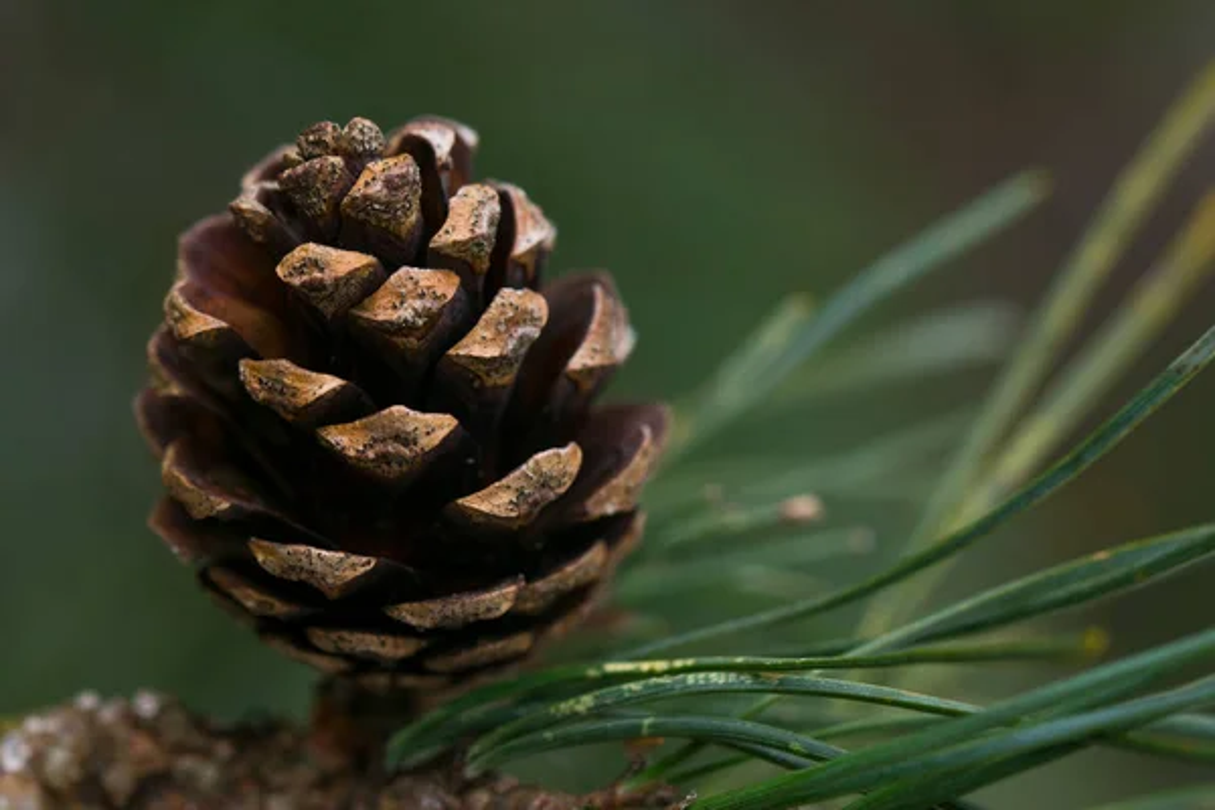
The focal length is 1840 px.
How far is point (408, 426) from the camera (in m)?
0.147
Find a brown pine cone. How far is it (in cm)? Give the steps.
Pixel: (393, 410)
Opposite edges: (304, 134), (478, 673)
Apparent size = √((478 − 304)² + (673 − 134)²) = 566 px
Real size ≈ 4.7 cm
Distance from the camera = focal length × real size / apparent size = 1840 × 4.7 / 566 = 15.3 cm
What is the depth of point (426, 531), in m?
0.153
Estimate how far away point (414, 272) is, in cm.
14.8
